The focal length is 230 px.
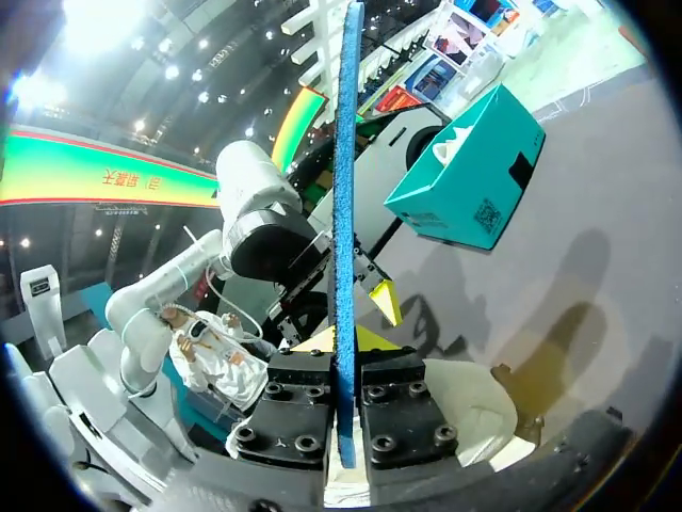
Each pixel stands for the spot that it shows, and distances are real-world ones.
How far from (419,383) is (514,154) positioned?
39.0cm

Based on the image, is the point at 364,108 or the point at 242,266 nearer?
the point at 242,266

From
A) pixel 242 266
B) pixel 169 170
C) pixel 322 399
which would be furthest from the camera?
pixel 169 170

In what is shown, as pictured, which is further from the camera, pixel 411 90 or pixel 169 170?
pixel 411 90

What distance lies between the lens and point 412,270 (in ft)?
1.732

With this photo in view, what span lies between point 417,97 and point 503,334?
23.869 ft

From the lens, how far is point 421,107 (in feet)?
8.023

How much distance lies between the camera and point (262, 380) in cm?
111.8

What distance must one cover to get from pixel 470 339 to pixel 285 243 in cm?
23.8

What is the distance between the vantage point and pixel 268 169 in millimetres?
289

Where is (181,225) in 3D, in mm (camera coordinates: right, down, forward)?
(-4810, -593, 5343)

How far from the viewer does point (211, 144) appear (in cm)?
505.1

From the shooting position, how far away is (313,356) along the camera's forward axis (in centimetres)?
8.3

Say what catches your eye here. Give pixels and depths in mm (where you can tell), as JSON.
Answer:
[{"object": "shoe", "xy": [474, 417]}, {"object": "insole", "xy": [344, 191], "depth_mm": 77}]

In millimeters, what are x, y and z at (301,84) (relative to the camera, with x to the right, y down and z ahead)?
(-1406, -5036, 5681)

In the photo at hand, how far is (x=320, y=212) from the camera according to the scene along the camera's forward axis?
8.358 feet

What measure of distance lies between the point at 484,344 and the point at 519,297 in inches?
2.63

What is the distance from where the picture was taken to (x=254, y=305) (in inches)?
102.90
